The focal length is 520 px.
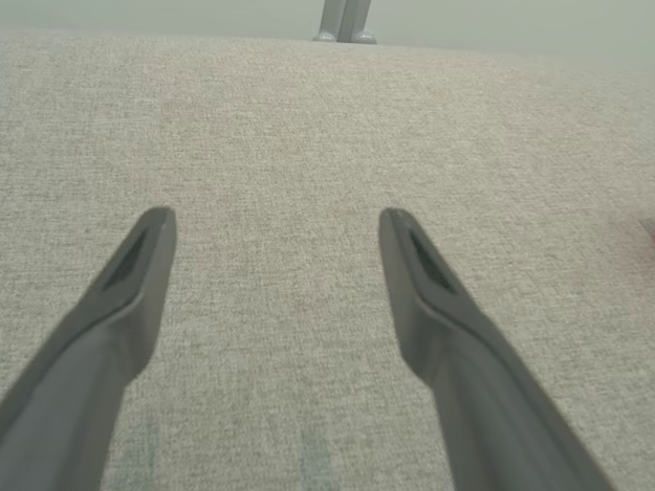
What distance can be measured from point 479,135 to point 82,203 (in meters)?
0.196

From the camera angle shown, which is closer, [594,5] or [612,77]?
[612,77]

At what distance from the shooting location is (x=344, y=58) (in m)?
0.308

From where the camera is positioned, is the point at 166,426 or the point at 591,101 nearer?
the point at 166,426

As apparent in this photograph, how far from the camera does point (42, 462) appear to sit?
0.195 feet

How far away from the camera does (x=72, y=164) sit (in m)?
0.197

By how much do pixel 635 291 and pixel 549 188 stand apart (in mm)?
58

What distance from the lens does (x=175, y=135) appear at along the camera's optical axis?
0.737 ft

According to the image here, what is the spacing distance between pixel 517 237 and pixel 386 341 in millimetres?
83

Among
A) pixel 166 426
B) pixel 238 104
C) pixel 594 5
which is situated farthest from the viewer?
pixel 594 5

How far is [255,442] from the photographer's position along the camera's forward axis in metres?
0.142

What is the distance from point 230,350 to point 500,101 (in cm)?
22.8

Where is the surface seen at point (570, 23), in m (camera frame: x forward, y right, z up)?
(0.820, 0.380, 0.349)

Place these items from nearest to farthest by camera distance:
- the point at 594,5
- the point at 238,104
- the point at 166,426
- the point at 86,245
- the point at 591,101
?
the point at 166,426 → the point at 86,245 → the point at 238,104 → the point at 591,101 → the point at 594,5

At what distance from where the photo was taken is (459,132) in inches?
10.62

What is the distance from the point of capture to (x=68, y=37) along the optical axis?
10.74 inches

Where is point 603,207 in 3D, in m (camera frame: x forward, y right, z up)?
(0.249, 0.125, 0.018)

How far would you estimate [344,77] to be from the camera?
11.48 inches

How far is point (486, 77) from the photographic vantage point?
32.5 cm

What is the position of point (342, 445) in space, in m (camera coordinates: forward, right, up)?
(0.147, 0.004, -0.055)

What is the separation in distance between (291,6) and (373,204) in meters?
0.527

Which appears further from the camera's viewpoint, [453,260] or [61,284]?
[453,260]

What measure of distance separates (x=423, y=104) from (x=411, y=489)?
203 mm
